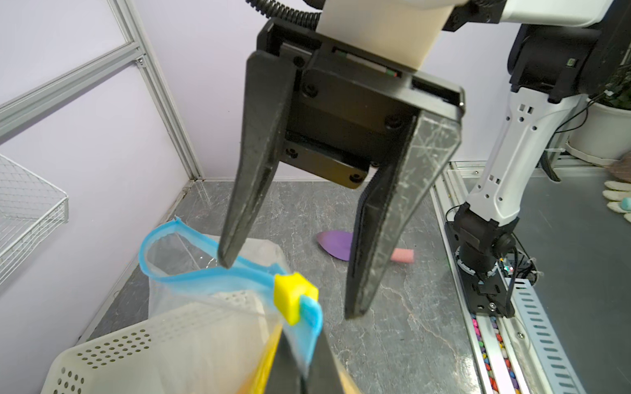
Input: quick q: the surface at (86, 58) under 10 inches from the cam? Write 1 for yes and 0 for no.
Output: 0
Input: whats closer to the camera the surface at (567, 27) or the surface at (306, 383)
Output: surface at (306, 383)
Input: Find the real distance, not the image one, between the surface at (567, 27) and the surface at (127, 266). I need it in inches. Number only.
Output: 35.7
Input: Give me the range from the camera to the surface at (47, 104). I need it in inches. Number only.
Output: 17.9
Input: i need the depth for the surface at (112, 360)
I need it in inches. Number only.
Output: 19.3
Input: Estimate how far from the lens the surface at (68, 96) is. I need it in inches. Number only.
Output: 19.3
